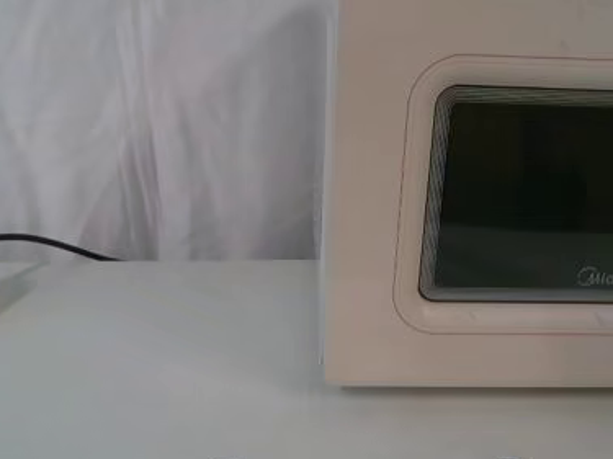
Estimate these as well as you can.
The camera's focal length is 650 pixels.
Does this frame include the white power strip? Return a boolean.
False

